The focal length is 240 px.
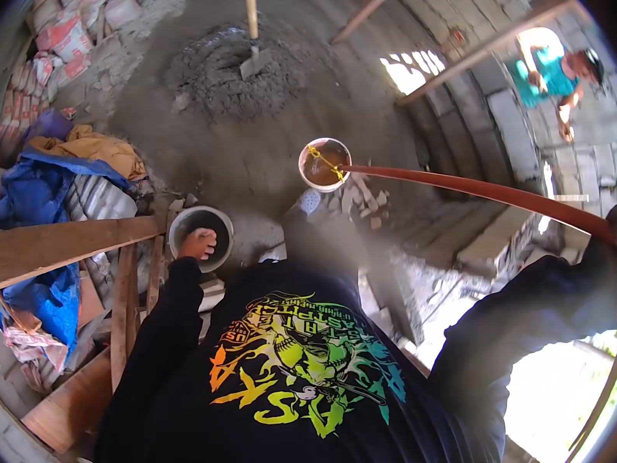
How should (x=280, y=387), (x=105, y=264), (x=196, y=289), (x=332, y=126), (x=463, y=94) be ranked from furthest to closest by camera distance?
(x=332, y=126)
(x=463, y=94)
(x=105, y=264)
(x=196, y=289)
(x=280, y=387)

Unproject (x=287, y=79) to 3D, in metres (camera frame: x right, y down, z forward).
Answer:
(-0.115, -0.928, 1.233)

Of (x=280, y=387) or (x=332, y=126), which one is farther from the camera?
(x=332, y=126)

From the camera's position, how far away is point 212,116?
1.245 m

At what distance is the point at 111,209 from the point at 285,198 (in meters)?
0.991

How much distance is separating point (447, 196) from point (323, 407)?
1684 mm

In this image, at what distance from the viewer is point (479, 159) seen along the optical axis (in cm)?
110.0

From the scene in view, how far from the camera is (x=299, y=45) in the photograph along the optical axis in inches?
48.84

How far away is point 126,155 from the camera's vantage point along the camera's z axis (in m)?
0.997

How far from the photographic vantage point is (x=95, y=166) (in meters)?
0.767

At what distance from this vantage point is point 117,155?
3.062ft

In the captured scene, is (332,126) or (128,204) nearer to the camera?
(128,204)

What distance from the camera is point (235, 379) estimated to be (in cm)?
17.5

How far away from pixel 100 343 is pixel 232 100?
73.82 inches

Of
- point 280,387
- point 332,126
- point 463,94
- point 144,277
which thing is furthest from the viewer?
point 332,126

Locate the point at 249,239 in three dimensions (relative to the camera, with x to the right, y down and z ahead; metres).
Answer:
(-0.344, 0.044, 1.353)

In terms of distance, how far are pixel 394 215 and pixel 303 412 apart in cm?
149.4

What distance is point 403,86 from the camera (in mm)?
1476

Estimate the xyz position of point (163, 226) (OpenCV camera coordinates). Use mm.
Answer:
(-793, -33, 1134)

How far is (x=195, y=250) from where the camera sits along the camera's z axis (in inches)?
20.99

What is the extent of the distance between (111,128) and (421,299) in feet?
8.615

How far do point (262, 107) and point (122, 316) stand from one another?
1304 mm

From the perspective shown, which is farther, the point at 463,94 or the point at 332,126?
the point at 332,126
